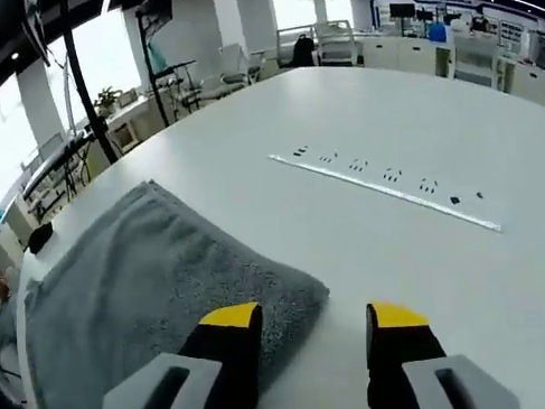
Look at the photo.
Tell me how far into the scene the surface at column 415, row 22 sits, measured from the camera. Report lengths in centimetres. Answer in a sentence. The camera is separated from the surface at column 415, row 22 by 342.9 centimetres.
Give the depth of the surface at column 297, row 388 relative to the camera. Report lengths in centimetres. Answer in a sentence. From where the picture was taken, the surface at column 297, row 388 is about 11.0 centimetres away.
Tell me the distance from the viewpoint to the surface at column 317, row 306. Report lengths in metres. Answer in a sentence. The camera sees the surface at column 317, row 306 at a depth of 0.147 metres.
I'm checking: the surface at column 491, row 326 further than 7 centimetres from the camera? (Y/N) Y.
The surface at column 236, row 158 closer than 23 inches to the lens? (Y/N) Y.
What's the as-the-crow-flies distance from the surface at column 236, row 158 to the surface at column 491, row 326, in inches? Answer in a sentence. The surface at column 236, row 158 and the surface at column 491, row 326 are 13.8 inches apart.
